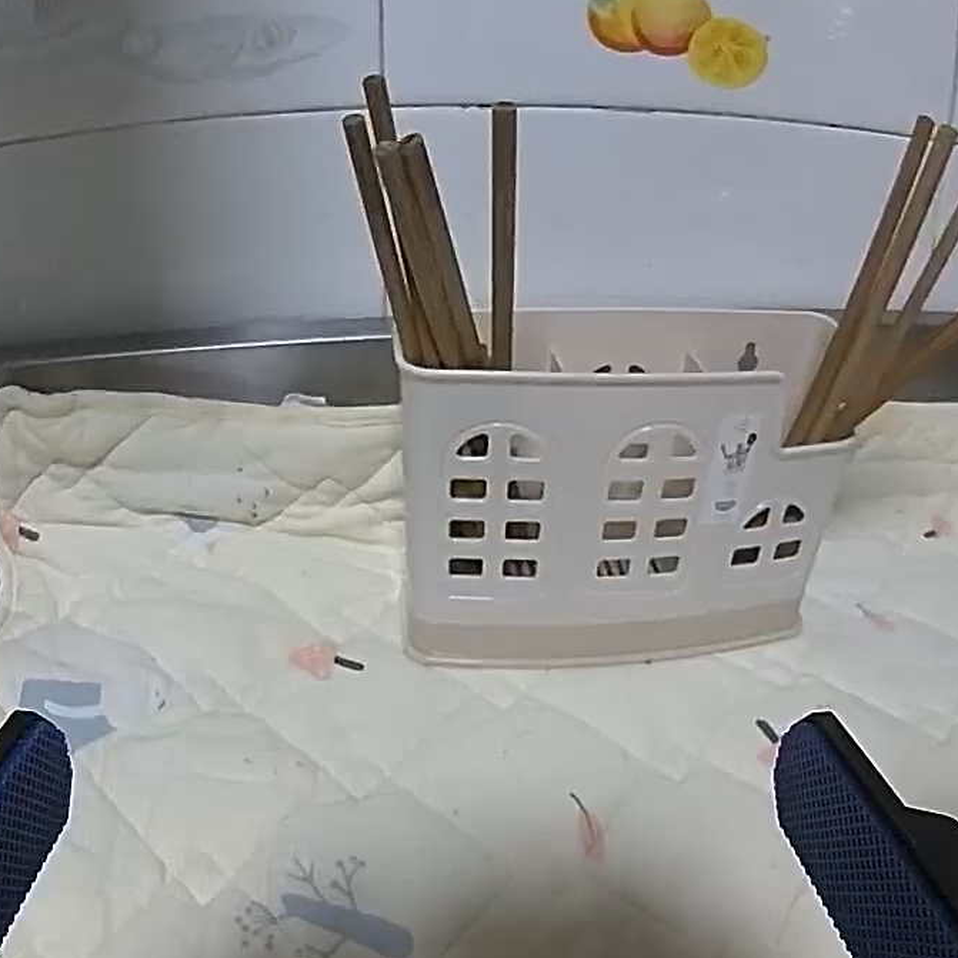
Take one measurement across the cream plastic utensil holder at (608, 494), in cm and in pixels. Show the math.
Real size ≈ 15.4 cm
Edge pixels: (625, 311), (633, 658)
Apparent size = √((633 - 625)² + (658 - 311)²) = 347 px
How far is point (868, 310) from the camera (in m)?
0.304
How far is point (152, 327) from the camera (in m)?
0.436
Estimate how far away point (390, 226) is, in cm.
27.4
